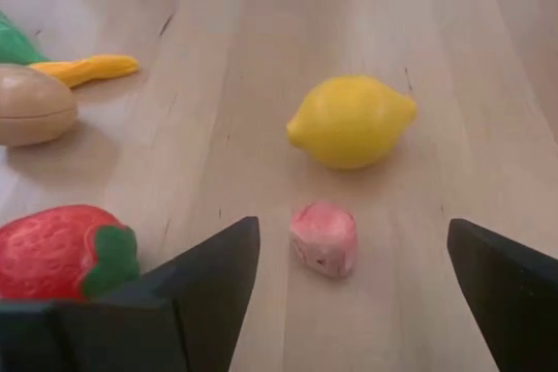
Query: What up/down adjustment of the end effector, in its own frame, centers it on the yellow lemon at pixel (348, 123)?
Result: up by 1.1in
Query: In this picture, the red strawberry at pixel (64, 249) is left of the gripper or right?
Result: left
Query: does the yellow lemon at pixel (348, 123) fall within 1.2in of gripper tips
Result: no
